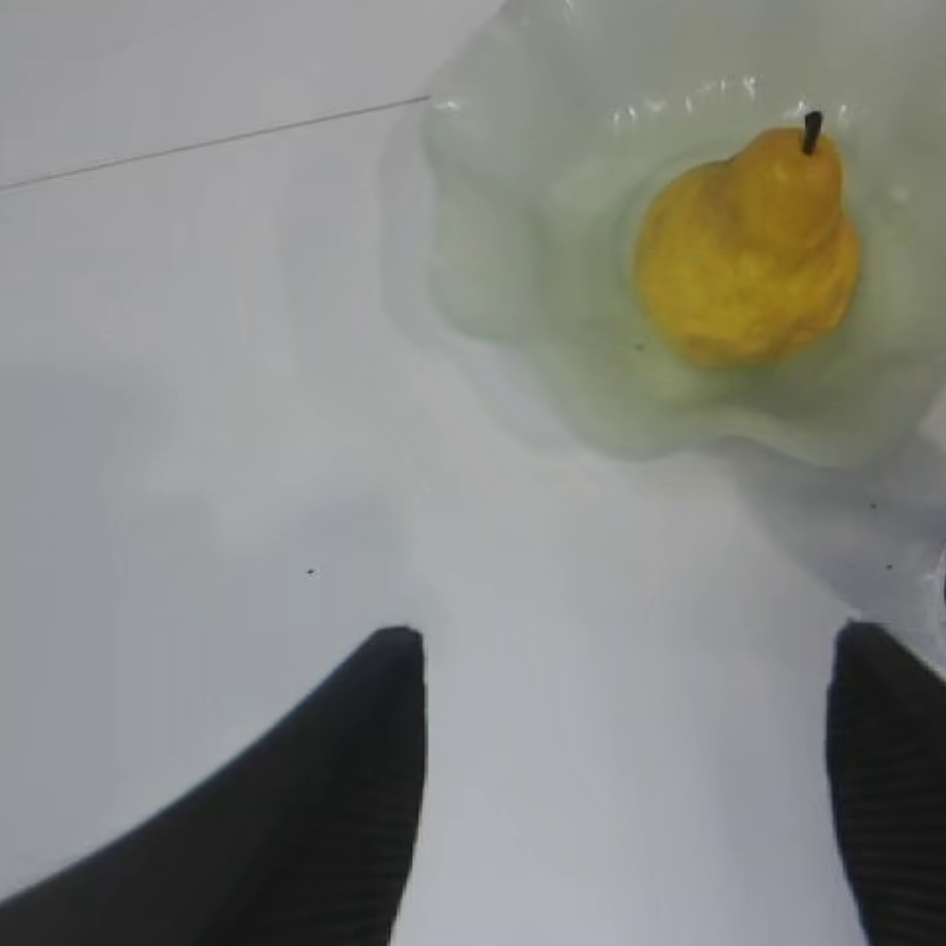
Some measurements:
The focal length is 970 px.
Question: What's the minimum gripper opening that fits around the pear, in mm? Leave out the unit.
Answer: 72

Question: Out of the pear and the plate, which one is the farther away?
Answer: plate

